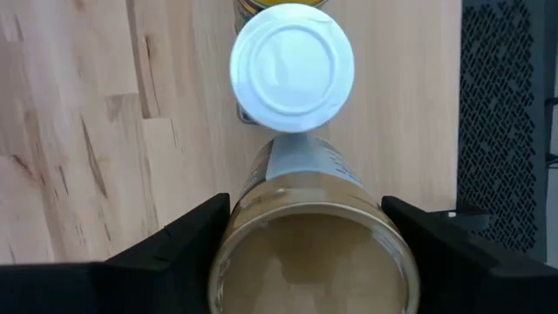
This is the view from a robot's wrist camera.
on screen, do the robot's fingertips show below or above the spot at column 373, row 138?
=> below
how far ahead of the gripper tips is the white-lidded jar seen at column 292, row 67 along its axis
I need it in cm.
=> 1.0 centimeters
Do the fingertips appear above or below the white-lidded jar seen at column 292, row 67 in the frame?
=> below
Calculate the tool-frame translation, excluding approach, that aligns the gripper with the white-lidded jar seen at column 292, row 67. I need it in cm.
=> 0.6 centimeters left, 5.1 centimeters up
